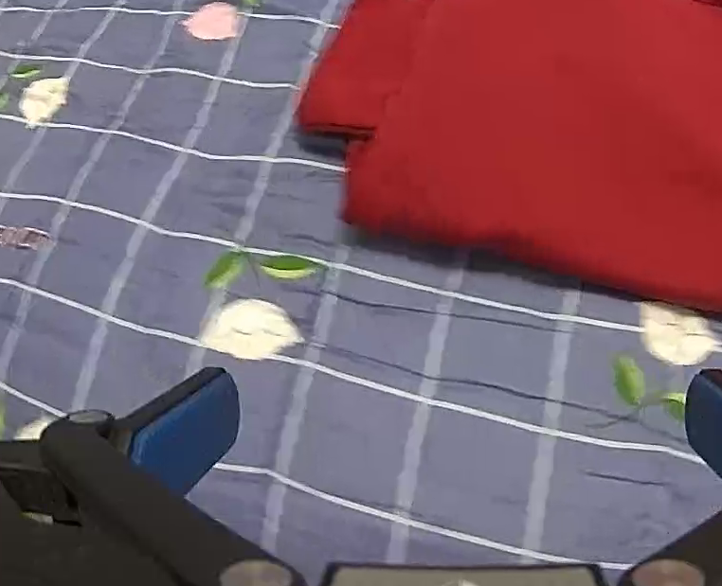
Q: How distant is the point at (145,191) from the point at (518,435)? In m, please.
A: About 0.288m, straight-line.
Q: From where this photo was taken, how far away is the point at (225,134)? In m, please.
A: Maybe 0.476m.
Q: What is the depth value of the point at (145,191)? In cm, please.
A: Depth: 46.3cm.
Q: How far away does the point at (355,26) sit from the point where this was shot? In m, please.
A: Looks like 0.479m.
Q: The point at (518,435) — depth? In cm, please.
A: Roughly 36.6cm from the viewpoint.
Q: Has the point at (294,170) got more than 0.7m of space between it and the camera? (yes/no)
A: no
